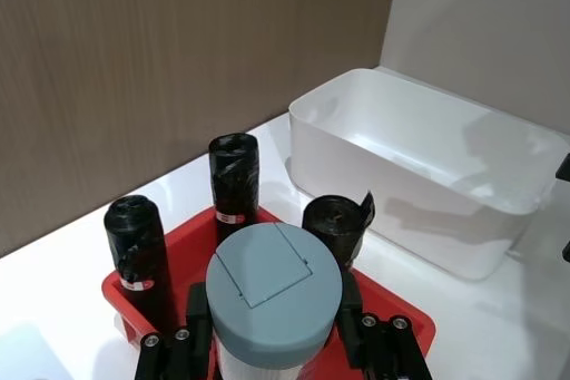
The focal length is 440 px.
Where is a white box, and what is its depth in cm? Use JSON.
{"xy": [457, 173], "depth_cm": 62.6}
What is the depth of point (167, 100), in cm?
57.5
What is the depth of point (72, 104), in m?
0.48
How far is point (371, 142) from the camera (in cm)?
69.5
